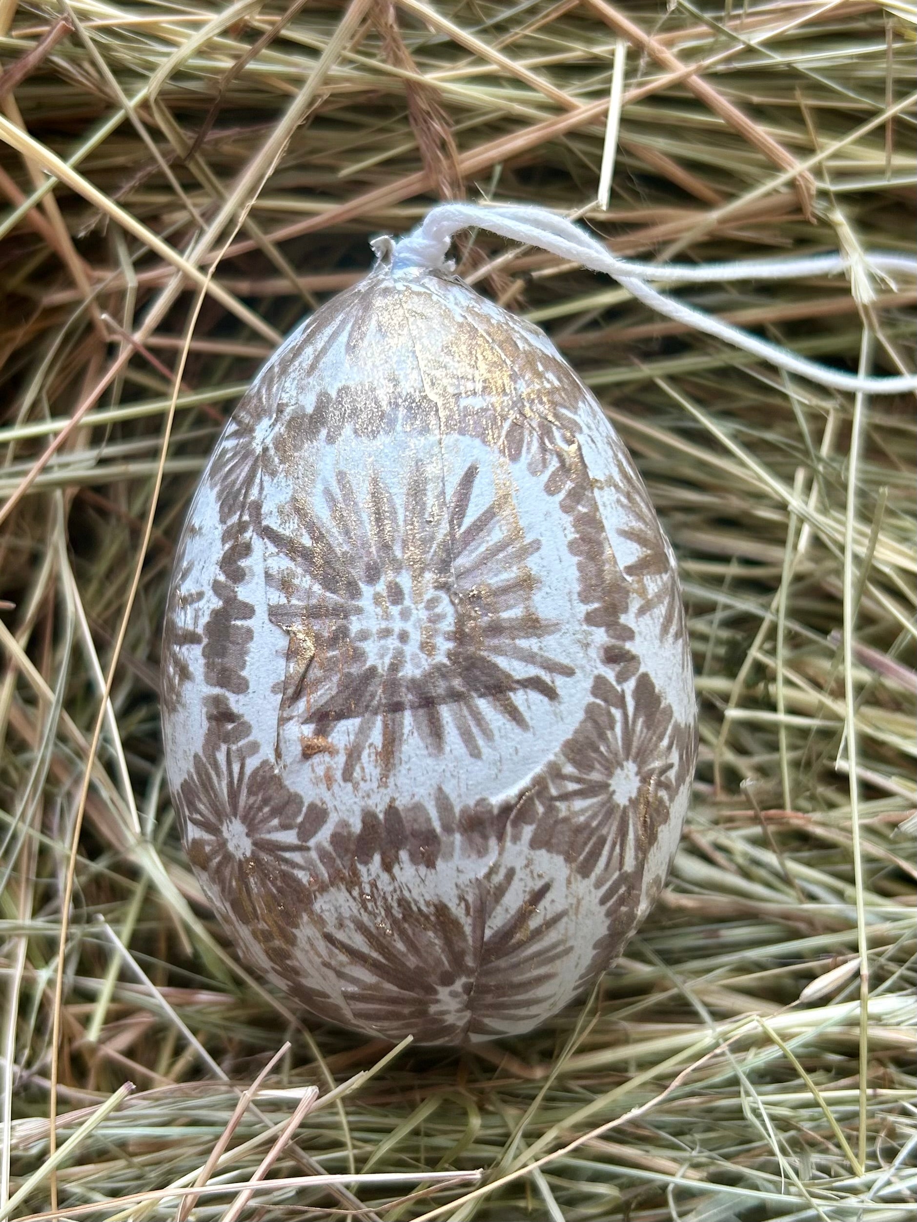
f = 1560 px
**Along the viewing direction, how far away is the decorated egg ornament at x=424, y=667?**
The depth is 12.8 cm.

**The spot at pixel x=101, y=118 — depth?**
Roughly 16.6 cm from the viewpoint.

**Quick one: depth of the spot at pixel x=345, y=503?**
About 13.0 cm.

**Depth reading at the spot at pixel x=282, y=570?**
Roughly 13.2 cm from the viewpoint.

